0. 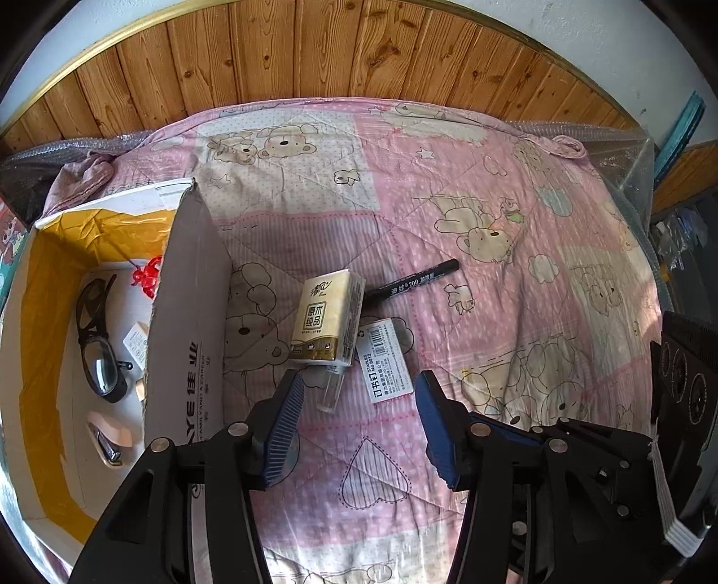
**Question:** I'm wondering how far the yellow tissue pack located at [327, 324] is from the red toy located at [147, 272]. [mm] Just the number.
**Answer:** 201

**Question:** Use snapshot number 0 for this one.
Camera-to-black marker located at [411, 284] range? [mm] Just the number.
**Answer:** 268

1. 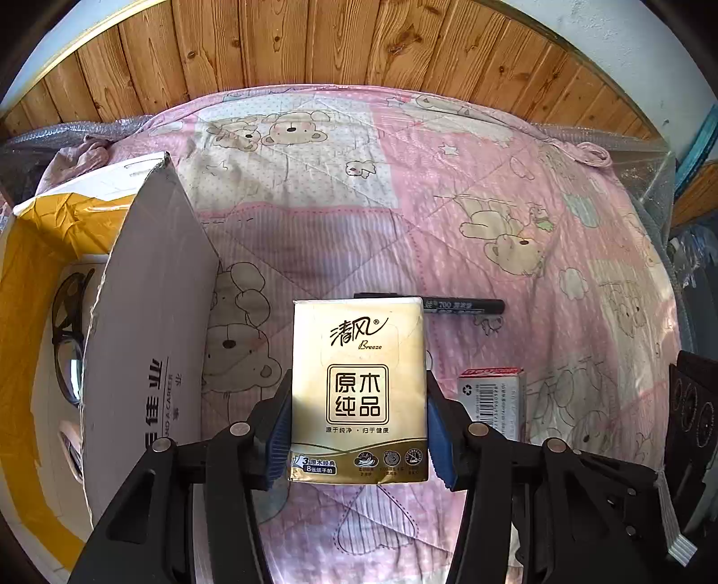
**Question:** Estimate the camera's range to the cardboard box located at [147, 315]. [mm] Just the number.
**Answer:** 107

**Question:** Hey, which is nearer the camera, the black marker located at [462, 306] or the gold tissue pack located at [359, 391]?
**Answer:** gold tissue pack

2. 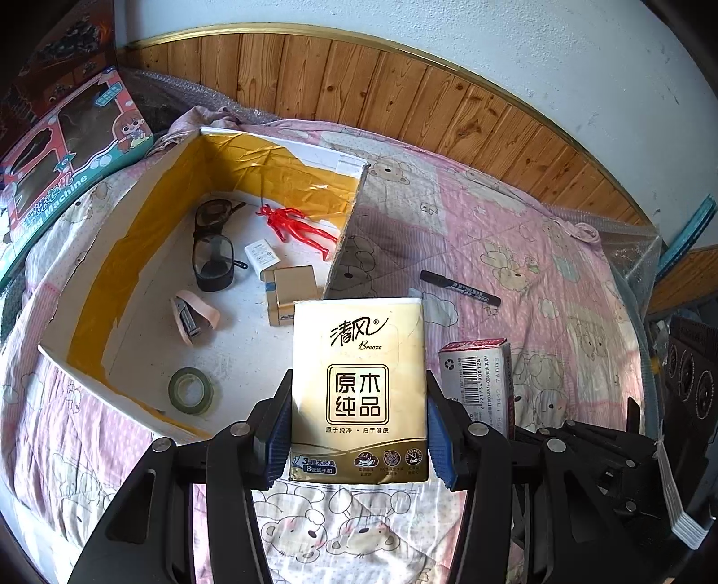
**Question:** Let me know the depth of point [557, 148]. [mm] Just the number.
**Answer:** 445

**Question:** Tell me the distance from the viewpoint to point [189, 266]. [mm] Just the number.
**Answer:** 294

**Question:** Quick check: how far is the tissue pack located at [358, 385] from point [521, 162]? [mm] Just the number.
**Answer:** 677

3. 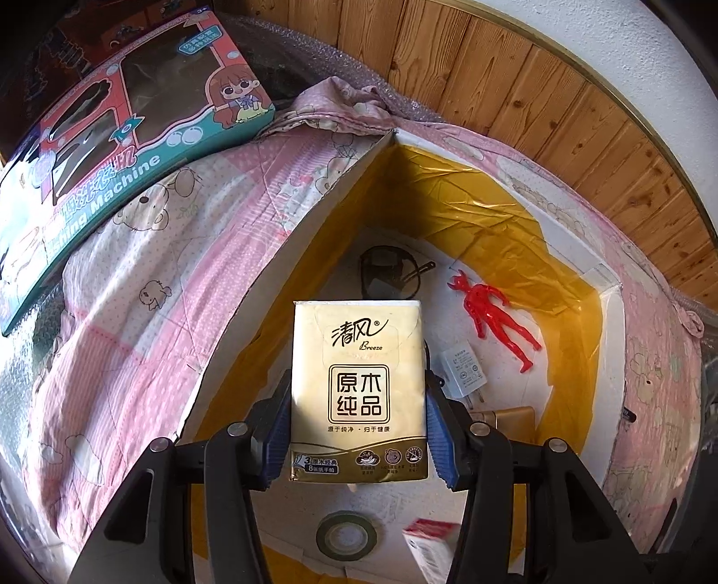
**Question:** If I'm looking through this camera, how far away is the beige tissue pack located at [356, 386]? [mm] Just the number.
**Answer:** 99

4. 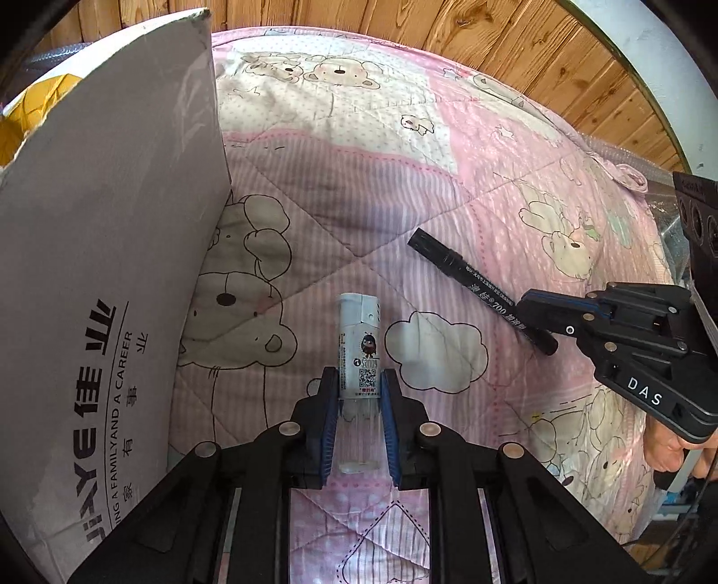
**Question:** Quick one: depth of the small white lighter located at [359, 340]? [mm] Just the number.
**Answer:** 119

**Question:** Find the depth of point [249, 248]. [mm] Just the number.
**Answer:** 146

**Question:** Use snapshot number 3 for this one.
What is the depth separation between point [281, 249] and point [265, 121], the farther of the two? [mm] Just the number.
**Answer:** 129

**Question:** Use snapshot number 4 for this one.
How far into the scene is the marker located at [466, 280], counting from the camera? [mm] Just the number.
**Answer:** 163

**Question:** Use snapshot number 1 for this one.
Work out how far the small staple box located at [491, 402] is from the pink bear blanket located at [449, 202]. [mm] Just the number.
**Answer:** 224

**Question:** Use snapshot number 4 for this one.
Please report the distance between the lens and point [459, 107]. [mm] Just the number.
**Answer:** 246

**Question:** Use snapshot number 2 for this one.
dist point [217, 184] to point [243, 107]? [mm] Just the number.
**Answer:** 279

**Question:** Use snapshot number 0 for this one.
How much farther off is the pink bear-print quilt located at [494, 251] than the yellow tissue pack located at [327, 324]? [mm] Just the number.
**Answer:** 99

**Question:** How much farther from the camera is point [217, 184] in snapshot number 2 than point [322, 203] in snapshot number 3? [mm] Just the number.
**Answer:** 196

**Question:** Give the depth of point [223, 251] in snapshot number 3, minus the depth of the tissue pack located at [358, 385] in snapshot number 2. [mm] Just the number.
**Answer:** 147

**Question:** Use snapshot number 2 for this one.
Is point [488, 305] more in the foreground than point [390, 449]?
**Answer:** Nope

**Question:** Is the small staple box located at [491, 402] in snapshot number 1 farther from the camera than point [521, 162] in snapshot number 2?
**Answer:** Nope

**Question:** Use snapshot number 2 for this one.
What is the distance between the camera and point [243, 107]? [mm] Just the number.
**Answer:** 441

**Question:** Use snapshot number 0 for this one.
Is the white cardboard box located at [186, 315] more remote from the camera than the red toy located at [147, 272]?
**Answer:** Nope

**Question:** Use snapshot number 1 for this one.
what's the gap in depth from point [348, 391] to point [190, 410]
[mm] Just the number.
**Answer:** 54

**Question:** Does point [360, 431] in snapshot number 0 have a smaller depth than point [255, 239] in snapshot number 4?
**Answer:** Nope

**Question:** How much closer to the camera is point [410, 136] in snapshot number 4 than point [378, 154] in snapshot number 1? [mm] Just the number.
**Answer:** 85

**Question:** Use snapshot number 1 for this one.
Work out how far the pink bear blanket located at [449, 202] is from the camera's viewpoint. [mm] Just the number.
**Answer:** 276

